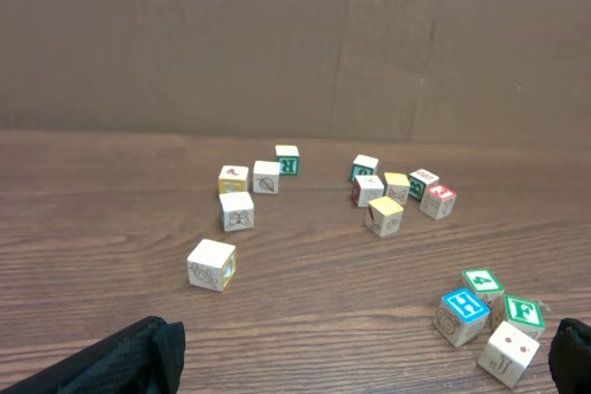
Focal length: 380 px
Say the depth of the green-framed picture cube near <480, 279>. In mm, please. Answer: approximately 337 mm
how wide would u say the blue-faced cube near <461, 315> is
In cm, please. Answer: approximately 4.1 cm
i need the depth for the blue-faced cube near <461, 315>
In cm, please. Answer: approximately 29.7 cm
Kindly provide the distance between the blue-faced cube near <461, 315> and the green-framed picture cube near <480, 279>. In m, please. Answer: approximately 0.053 m
